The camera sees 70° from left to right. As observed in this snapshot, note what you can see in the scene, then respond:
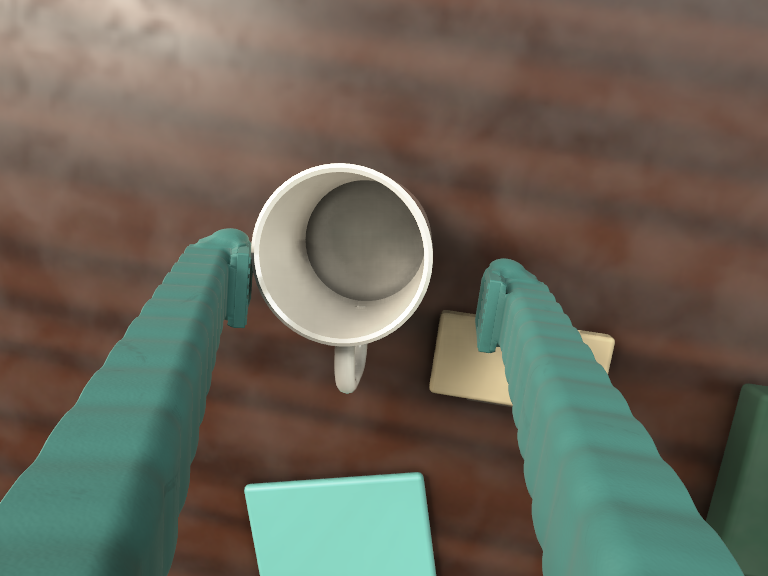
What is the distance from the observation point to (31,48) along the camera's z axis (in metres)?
0.359

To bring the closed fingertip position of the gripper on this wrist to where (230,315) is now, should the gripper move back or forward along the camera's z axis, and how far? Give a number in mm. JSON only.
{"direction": "back", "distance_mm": 36}

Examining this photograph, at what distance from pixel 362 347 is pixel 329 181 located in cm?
10.4

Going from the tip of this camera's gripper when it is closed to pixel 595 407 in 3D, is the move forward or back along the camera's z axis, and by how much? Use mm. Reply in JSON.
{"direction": "back", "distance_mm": 165}

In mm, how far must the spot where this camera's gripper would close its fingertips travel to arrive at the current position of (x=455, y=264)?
78

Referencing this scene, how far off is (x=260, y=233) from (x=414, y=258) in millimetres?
115

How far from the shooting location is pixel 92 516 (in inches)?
3.06

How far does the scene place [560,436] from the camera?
12.4 cm

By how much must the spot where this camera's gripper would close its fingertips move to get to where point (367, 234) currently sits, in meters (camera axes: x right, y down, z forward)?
(-0.001, -0.034, 0.048)

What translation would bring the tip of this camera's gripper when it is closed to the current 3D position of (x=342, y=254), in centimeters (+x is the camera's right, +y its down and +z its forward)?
(-1.7, -2.2, 5.2)

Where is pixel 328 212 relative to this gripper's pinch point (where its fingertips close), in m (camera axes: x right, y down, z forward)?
(-0.026, -0.049, 0.048)

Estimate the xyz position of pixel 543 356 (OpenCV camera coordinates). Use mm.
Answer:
(50, 22, 172)

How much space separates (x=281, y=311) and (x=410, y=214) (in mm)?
115

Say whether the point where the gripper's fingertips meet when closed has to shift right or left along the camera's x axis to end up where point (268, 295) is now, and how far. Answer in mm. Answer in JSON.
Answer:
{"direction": "left", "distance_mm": 48}

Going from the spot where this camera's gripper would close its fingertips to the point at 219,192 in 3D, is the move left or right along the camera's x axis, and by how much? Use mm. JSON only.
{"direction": "left", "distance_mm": 100}

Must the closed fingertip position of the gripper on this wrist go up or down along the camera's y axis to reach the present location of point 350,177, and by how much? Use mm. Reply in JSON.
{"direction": "up", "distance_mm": 63}

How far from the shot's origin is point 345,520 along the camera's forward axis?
38.5 centimetres

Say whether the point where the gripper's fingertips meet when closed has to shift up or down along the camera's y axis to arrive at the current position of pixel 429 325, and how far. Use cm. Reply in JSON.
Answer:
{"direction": "down", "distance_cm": 2.5}

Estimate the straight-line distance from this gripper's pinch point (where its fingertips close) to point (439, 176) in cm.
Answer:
9.4

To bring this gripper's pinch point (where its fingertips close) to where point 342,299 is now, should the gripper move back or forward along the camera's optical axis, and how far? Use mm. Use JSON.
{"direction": "forward", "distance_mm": 49}
